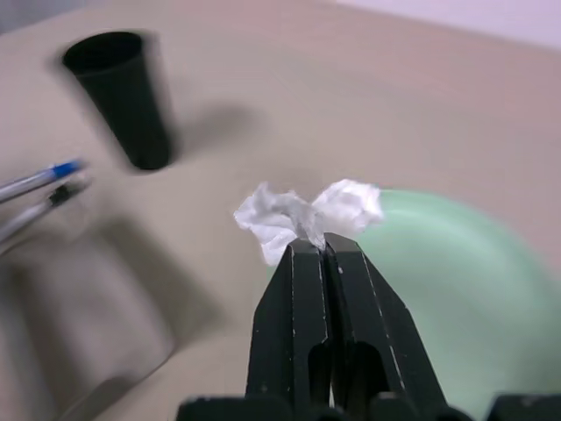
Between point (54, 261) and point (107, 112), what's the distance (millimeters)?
Taking depth into account, point (54, 261) and point (107, 112) are 127 millimeters apart.

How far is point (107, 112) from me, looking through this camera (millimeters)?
From the viewpoint of this photo, point (107, 112) is 282 millimeters away.

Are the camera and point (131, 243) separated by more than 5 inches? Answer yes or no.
yes

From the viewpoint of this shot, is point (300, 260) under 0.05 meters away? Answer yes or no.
no

